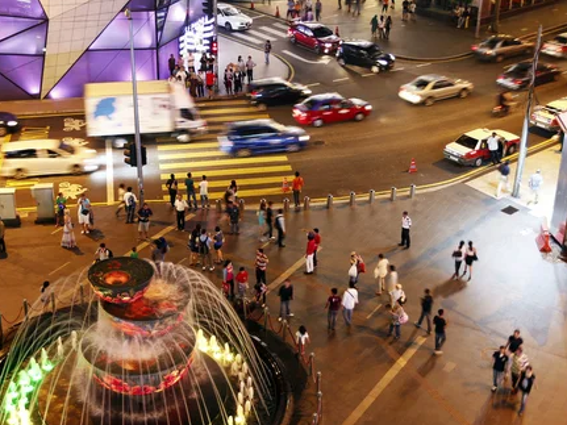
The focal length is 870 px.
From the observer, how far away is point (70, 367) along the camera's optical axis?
21.3m

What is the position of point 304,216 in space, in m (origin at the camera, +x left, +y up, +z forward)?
(-0.73, -0.14, 30.42)

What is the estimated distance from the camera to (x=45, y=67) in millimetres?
39829

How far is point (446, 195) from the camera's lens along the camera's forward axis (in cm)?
3235

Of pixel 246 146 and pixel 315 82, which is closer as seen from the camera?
pixel 246 146

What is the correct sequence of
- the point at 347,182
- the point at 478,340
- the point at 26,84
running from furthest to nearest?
the point at 26,84 → the point at 347,182 → the point at 478,340

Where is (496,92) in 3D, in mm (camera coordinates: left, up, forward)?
(-10289, 5785, 42583)

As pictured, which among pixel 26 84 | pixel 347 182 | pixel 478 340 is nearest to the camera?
pixel 478 340

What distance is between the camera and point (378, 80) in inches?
1721

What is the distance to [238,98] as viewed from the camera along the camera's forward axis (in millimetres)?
41132

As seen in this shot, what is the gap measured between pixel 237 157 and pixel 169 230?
22.4ft

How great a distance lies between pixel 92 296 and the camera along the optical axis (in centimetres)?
2432

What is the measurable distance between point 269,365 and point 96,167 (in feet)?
47.8

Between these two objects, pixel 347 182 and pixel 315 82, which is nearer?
pixel 347 182

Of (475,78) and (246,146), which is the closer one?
(246,146)

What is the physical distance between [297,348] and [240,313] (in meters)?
2.31

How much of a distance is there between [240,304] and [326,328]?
253 cm

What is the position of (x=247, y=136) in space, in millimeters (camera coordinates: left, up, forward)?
(1426, 3062, 35030)

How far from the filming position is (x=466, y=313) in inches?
991

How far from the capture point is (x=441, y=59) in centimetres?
4680

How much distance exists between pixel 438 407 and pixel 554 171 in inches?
632

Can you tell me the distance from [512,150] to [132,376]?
72.2ft

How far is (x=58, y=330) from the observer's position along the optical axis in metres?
23.2
